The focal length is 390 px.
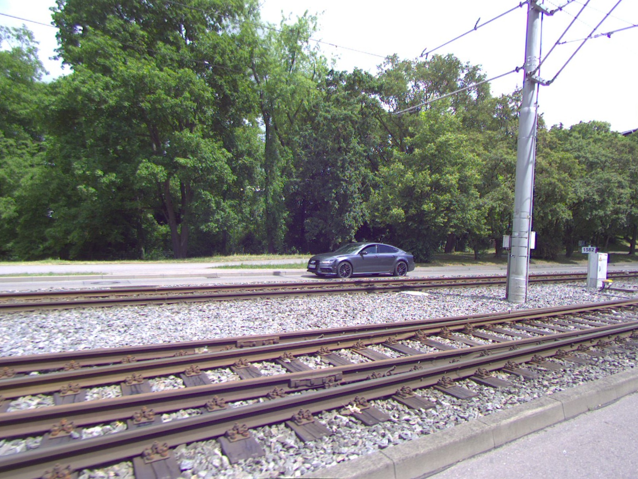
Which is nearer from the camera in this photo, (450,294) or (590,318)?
(590,318)

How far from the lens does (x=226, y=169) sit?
21.1 m

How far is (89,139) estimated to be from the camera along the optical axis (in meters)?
19.6

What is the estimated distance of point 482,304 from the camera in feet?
30.4

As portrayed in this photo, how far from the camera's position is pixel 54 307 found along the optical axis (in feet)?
24.2

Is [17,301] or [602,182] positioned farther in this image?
[602,182]

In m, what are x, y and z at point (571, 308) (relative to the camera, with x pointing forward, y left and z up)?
(9.32, -5.82, -1.54)

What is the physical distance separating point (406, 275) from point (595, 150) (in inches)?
1021

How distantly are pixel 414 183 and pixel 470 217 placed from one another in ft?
12.4

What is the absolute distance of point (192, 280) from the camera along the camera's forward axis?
41.4 feet

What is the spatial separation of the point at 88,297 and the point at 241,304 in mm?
3044

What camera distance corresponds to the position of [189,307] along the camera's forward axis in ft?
25.1

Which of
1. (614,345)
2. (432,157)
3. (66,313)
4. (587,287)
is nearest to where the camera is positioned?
(614,345)

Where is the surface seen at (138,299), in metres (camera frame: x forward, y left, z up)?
(8.17, 3.85, -1.23)

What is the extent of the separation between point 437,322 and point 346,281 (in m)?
6.27

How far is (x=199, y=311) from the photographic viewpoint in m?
7.47

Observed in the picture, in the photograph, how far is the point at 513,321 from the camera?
7.57 meters

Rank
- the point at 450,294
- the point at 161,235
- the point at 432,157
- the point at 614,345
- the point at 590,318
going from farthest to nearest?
the point at 161,235 > the point at 432,157 > the point at 450,294 > the point at 590,318 > the point at 614,345

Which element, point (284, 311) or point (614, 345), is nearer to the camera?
point (614, 345)

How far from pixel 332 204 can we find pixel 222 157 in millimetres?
9577

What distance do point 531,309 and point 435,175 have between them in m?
15.2

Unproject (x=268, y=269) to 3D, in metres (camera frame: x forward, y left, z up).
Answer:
(16.42, 2.12, -1.21)

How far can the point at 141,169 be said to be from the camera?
1833 cm
